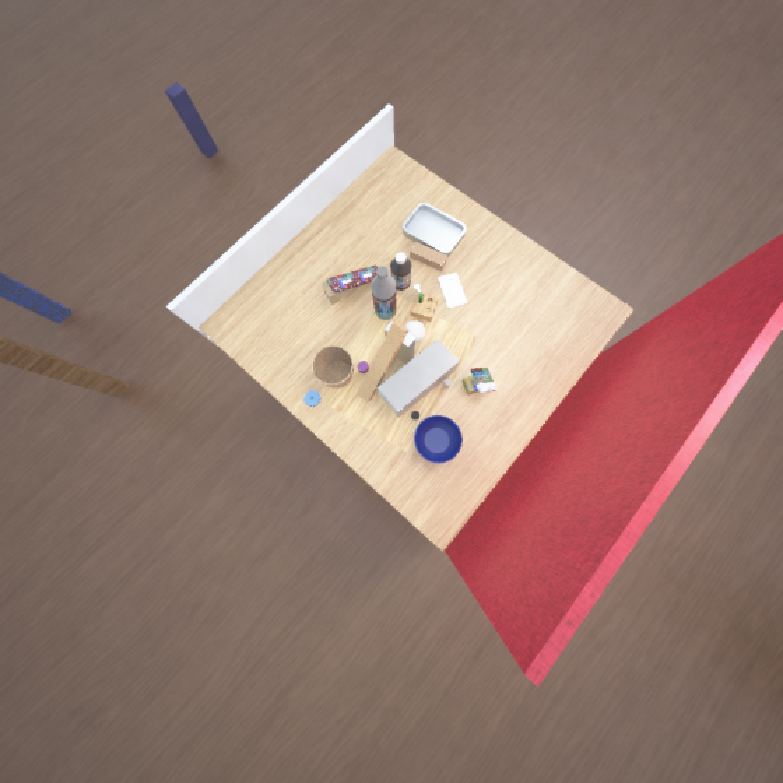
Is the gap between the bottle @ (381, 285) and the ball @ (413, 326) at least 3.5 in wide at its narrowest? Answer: no
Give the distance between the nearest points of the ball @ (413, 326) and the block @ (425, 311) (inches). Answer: approx. 1.1 in
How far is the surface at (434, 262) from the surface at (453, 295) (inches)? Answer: approx. 4.9 in
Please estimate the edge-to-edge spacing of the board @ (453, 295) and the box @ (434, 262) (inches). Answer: approx. 0.8 in
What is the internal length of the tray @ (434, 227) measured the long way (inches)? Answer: approx. 6.7 in
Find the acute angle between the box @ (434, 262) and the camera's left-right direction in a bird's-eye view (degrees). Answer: approx. 28°
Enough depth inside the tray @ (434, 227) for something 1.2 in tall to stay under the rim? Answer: no
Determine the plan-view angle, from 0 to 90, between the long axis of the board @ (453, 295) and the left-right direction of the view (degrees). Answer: approx. 75°
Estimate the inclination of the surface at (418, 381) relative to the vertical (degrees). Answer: approx. 89°
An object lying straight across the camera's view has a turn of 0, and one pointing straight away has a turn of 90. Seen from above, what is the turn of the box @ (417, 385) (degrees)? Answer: approx. 40°
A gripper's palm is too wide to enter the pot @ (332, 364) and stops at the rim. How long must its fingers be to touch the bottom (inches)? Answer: approx. 3.2 in
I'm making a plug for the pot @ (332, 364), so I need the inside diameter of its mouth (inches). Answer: approx. 4.3 in
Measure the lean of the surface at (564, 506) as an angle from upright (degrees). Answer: approx. 0°
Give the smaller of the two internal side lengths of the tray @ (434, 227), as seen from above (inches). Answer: approx. 4.5 in
